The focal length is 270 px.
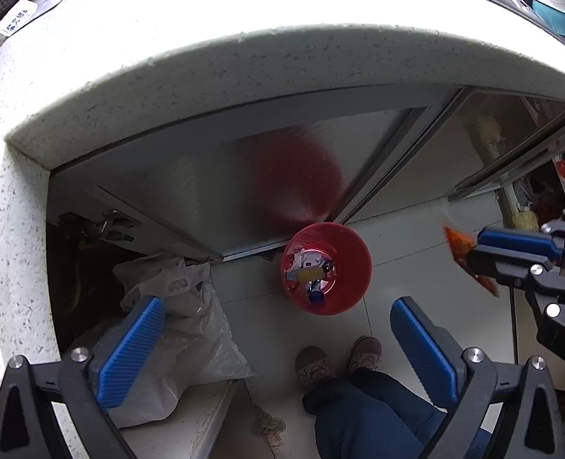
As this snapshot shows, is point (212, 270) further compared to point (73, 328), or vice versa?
point (212, 270)

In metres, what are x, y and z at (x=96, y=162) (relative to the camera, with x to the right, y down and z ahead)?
(-0.129, -0.046, 0.148)

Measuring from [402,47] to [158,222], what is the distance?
35.3 centimetres

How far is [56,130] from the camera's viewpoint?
99 mm

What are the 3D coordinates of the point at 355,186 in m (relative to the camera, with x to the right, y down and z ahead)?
(0.127, -0.074, 0.451)

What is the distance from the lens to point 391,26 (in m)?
0.097

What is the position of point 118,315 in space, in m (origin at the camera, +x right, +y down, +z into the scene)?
(-0.350, 0.188, 0.475)

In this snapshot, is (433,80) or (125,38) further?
(433,80)

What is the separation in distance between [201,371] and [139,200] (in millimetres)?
542

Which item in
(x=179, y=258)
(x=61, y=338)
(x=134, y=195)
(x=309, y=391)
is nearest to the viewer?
(x=134, y=195)

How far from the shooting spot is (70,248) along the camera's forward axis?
0.344m

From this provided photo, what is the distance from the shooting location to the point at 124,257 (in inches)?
19.97

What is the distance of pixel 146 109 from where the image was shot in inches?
4.57

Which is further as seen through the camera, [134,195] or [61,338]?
[61,338]

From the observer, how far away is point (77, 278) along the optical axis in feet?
1.197

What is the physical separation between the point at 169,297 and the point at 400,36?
631 millimetres

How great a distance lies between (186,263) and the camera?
656 millimetres

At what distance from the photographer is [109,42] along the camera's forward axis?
0.087 m

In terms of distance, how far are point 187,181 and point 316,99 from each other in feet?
0.546

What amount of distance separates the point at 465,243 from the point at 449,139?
10.43 inches

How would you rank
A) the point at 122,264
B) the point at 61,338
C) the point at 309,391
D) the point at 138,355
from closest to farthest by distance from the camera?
the point at 138,355
the point at 61,338
the point at 122,264
the point at 309,391

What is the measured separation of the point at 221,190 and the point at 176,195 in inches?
2.24

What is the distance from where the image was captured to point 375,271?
85.7 centimetres
